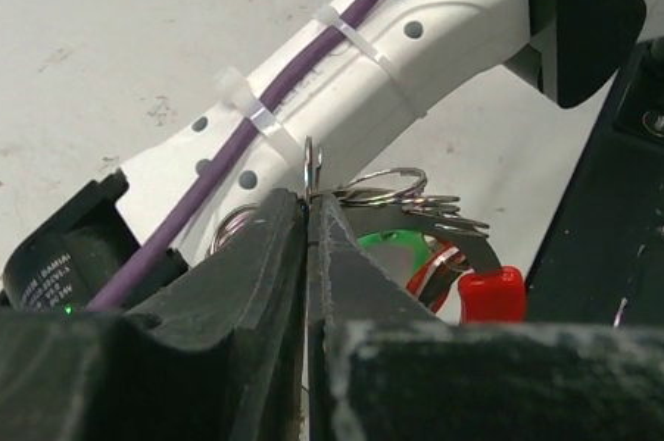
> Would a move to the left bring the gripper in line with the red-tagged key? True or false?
False.
